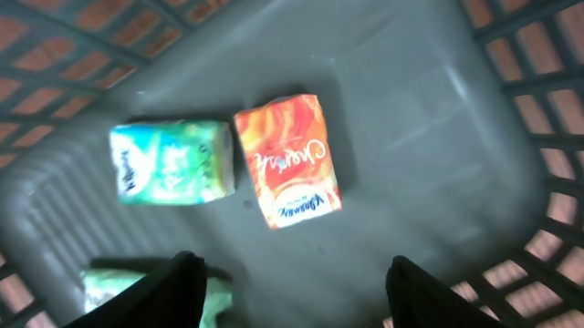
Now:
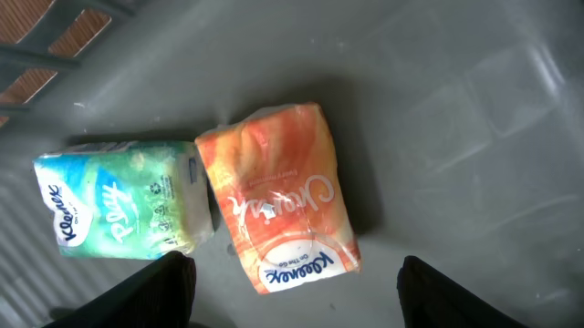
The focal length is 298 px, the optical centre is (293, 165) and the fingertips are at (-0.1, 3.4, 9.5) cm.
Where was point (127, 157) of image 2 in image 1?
[183, 126]
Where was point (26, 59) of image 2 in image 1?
[126, 56]
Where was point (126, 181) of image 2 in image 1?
[182, 143]
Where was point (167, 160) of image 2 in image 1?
[212, 129]
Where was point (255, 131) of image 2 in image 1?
[275, 110]
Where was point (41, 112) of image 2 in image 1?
[114, 97]
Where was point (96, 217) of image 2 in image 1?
[154, 171]
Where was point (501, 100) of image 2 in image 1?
[432, 100]
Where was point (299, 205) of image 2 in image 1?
[302, 160]
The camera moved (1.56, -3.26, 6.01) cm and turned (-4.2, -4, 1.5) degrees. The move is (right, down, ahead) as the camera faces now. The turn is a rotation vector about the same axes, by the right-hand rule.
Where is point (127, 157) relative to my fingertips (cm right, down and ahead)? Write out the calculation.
In image 1: (183, 126)
Lens distortion: small
With the camera's turn undone = (183, 126) rotated by (4.2, 4, -1.5) degrees = (204, 107)
Parallax in x = 204 - 127 = 77 px
Pixels from centre = 204 - 293 = -89 px
Depth = (focal length * move right - pixels from centre * move ahead) / parallax = (298 * 1.56 - (-89) * 6.01) / 77 = (464.88 - (-534.89)) / 77 = 999.77 / 77 = 13.0 cm
Right of the camera = (x - centre x) * depth / focal length = (127 - 293) * 13.0 / 298 = -7.2 cm
Down from the camera = (y - centre y) * depth / focal length = (157 - 165) * 13.0 / 298 = -0.3 cm
Offset = (right, down, depth) - fingertips = (-7.2, -0.3, 13.0) - (-0.1, 3.4, 9.5) = (-7.1, -3.7, 3.5) cm
Between the fingers? no
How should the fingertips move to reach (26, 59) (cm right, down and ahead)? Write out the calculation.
In image 1: (126, 56)
Lens distortion: small
With the camera's turn undone = (126, 56) rotated by (4.2, 4, -1.5) degrees = (145, 39)
Parallax in x = 145 - 26 = 119 px
Pixels from centre = 145 - 293 = -148 px
Depth = (focal length * move right - pixels from centre * move ahead) / parallax = (298 * 1.56 - (-148) * 6.01) / 119 = (464.88 - (-889.48)) / 119 = 1354.36 / 119 = 11.4 cm
Right of the camera ~ -10.4 cm
Down from the camera ~ -4.1 cm
Offset = (right, down, depth) - fingertips = (-10.4, -4.1, 11.4) - (-0.1, 3.4, 9.5) = (-10.3, -7.5, 1.9) cm
Between the fingers? no
